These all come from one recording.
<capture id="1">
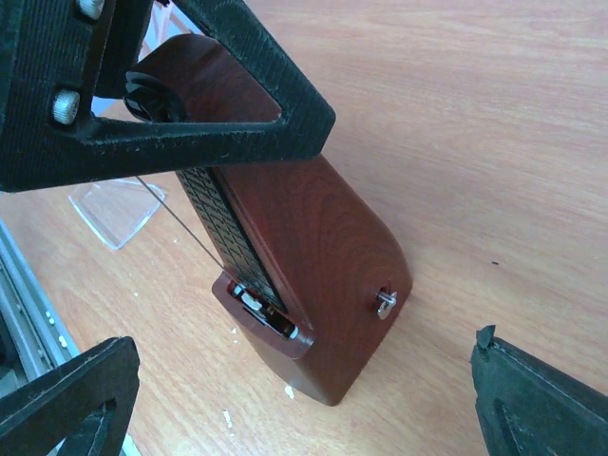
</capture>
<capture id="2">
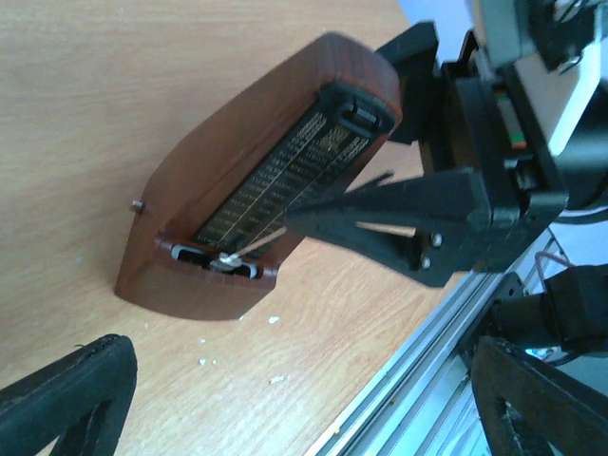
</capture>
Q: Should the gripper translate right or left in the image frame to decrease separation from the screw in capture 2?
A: right
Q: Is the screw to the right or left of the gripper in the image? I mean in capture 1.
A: left
